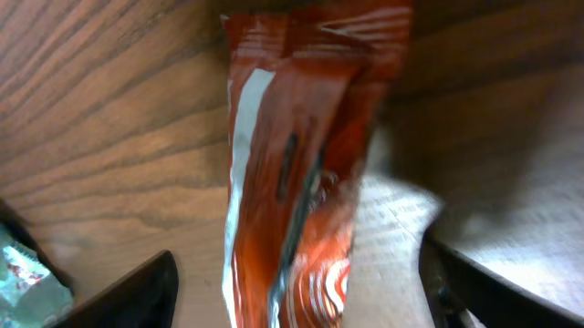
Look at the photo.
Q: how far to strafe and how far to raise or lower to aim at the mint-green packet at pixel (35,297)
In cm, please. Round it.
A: left: 19 cm / down: 11 cm
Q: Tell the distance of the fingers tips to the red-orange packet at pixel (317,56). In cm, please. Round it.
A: 7 cm
